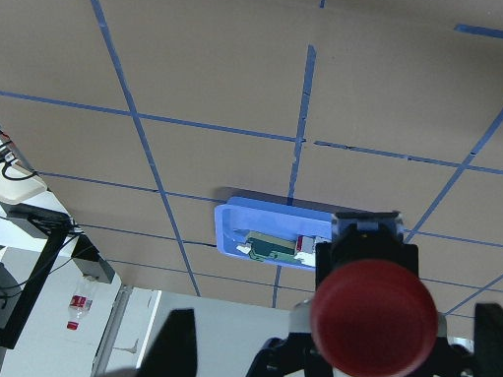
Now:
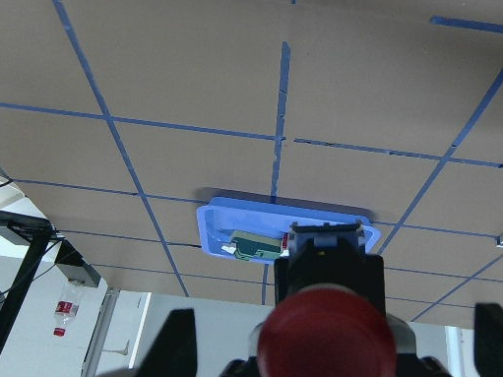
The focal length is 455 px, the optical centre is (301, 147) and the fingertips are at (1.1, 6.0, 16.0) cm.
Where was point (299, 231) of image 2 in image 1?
[341, 217]
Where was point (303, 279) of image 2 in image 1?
[349, 256]
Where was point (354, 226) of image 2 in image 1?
[394, 214]
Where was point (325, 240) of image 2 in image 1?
[367, 225]
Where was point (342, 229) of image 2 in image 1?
[382, 216]
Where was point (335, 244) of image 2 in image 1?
[376, 229]
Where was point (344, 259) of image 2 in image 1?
[385, 242]
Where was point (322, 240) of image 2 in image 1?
[364, 225]
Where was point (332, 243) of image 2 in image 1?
[373, 228]
